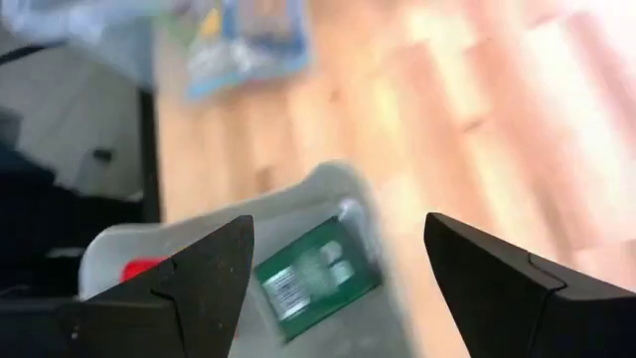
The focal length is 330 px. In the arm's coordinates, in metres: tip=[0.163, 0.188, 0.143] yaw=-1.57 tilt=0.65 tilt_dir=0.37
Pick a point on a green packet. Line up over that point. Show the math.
Green packet: pixel (316, 274)
Where the gripper would land: (379, 247)
Error right in the image: about -0.044 m
Error up in the image: about -0.019 m
Image right, in the arm's axes = (cos(yaw), sin(yaw)) = (cos(-1.57), sin(-1.57)) = (0.001, -1.000)
Image up, in the arm's axes = (-sin(yaw), cos(yaw)) = (1.000, 0.001)
Move = error right * image right + error up * image up = -0.044 * (0.001, -1.000) + (-0.019) * (1.000, 0.001) = (-0.019, 0.044) m
Target = tip + move = (0.163, 0.188) + (-0.019, 0.044) = (0.144, 0.232) m
Length of the move = sqrt((-0.019)^2 + 0.044^2) = 0.048 m
Lined up to begin with (within 0.02 m)? 0.048 >= 0.02, so no
